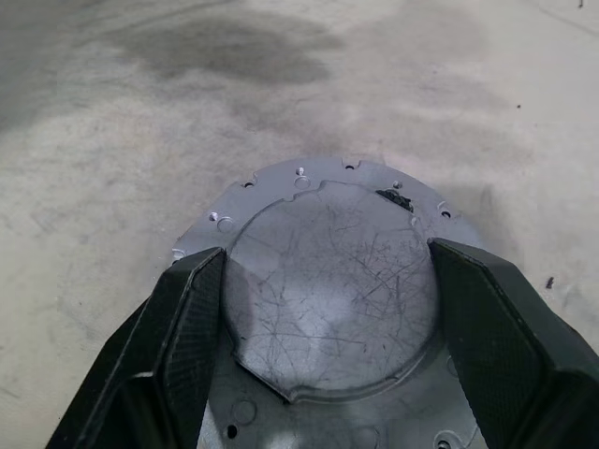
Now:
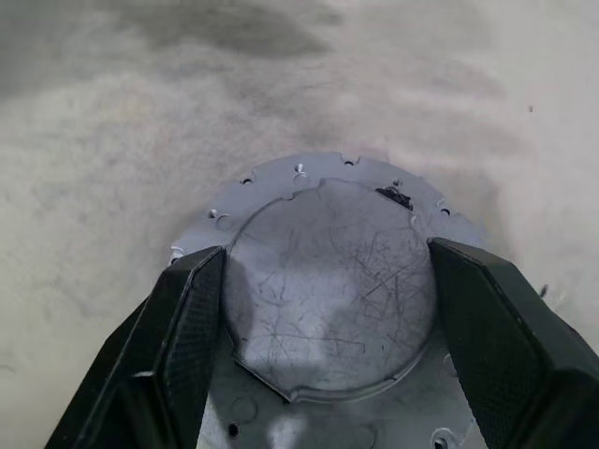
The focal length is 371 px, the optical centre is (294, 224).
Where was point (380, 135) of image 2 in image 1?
[374, 141]
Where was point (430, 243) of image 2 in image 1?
on the gripper
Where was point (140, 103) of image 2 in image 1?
[136, 125]
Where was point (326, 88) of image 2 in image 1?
[318, 100]
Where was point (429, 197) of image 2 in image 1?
[429, 200]
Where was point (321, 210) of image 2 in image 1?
[322, 214]
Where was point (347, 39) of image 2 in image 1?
[335, 53]
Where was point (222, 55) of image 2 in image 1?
[214, 75]
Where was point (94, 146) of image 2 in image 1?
[93, 168]
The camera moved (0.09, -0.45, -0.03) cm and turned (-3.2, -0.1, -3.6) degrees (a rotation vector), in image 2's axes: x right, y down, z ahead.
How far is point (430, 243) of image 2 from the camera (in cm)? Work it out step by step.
In image 1: it moves with the camera, so can't triangulate
Depth by eye: about 10.4 cm
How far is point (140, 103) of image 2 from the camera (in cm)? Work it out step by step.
In image 1: (136, 125)
Lens distortion: small
With the camera's turn undone = (136, 125) rotated by (3.2, 0.1, 3.6) degrees = (141, 93)
Disparity in y = 93 - 103 = -10 px
Pixels from centre = 93 - 224 = -131 px
Depth = (focal length * move down - pixels from centre * move ahead) / disparity = (371 * (-0.45) - (-131) * (-0.03)) / (-10) = (-166.95 - 3.93) / (-10) = -170.88 / (-10) = 17.1 cm
